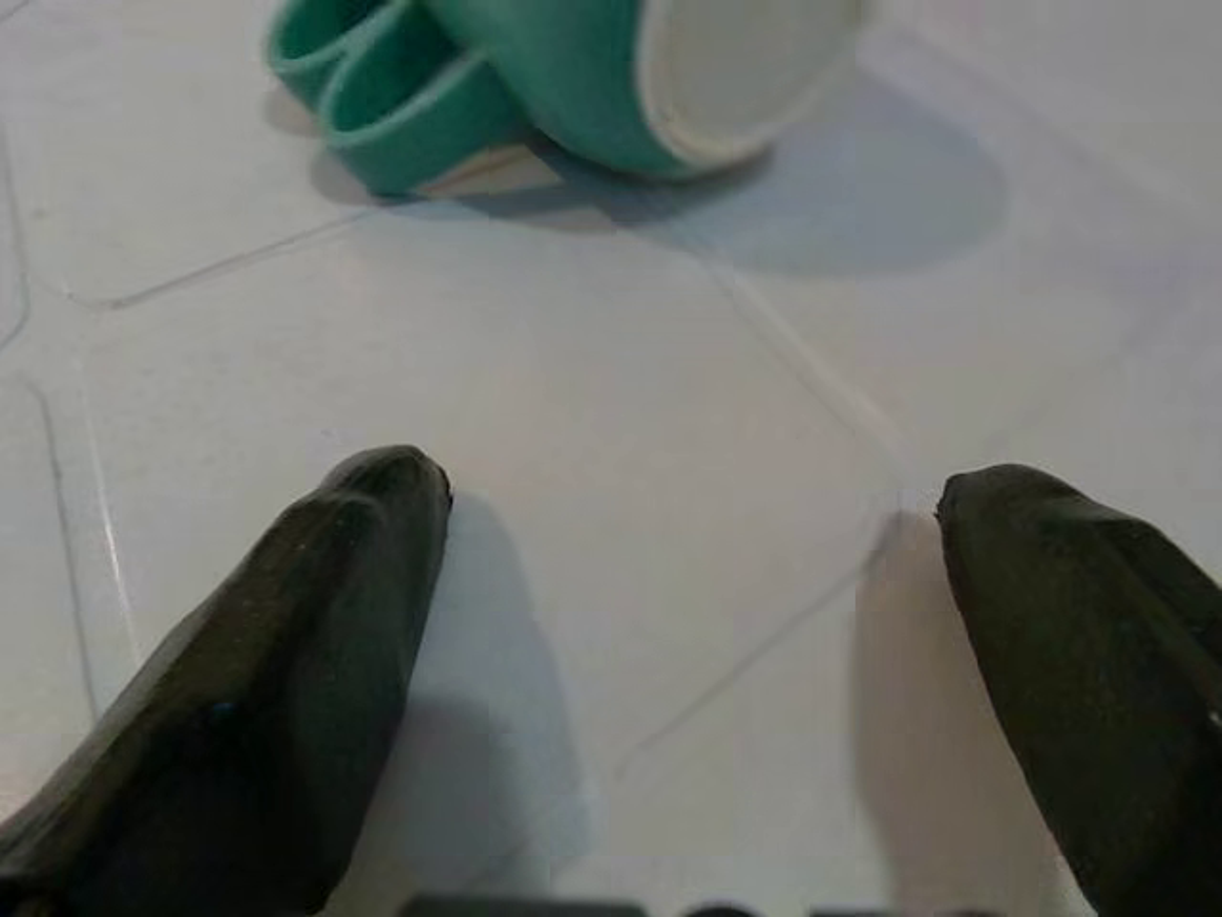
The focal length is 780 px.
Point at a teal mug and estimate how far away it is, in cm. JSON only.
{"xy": [646, 86], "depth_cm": 11.5}
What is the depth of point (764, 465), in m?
0.12
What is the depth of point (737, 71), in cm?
12.2
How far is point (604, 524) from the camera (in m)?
0.11
